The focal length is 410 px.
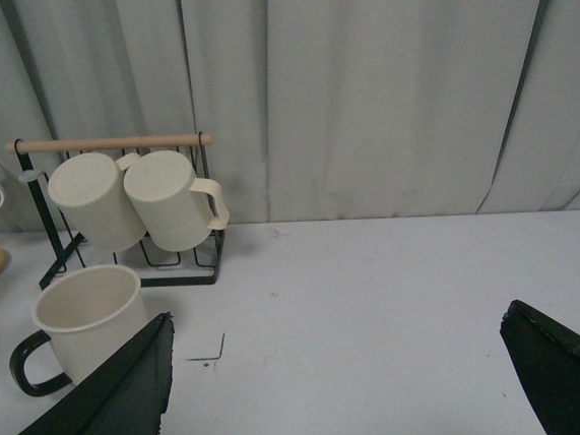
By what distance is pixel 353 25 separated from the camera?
1.585 ft

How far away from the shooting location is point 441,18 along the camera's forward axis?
0.482 meters

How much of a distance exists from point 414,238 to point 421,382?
10.39 inches

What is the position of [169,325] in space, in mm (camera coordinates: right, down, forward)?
(-29, 26, 96)

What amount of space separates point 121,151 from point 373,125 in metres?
0.336

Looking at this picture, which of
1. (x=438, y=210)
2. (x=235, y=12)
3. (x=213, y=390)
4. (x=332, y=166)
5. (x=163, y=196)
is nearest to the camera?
(x=213, y=390)

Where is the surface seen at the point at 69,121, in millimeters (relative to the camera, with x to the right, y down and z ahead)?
(-298, -130, 544)

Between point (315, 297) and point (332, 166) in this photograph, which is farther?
point (332, 166)

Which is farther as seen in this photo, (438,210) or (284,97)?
(438,210)

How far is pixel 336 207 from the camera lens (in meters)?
0.643

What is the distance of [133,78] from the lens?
50.4 cm

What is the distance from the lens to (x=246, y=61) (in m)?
0.500

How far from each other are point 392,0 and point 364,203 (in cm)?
28.6

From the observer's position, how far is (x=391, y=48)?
0.500 metres

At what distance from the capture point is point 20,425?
359mm

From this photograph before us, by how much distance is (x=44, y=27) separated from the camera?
481 millimetres

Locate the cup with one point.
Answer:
[90, 316]

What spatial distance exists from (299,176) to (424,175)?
0.614ft
